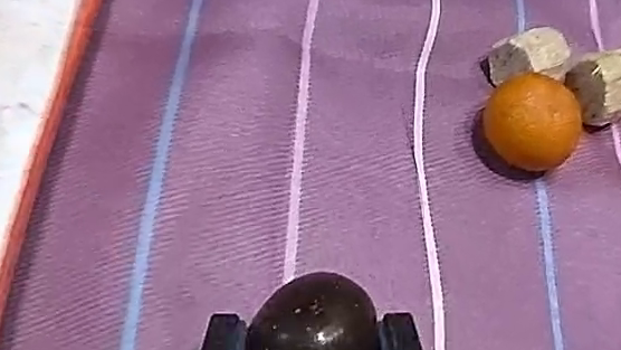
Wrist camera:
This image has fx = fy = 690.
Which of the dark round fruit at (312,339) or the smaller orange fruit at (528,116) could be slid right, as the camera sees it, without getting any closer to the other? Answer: the smaller orange fruit
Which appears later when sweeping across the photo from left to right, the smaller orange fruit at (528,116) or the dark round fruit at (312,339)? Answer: the smaller orange fruit
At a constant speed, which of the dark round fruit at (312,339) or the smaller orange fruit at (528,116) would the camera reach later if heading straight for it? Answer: the smaller orange fruit
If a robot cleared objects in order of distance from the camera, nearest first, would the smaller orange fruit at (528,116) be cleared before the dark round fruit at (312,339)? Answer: no
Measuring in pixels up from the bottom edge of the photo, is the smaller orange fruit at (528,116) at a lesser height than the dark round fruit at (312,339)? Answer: no
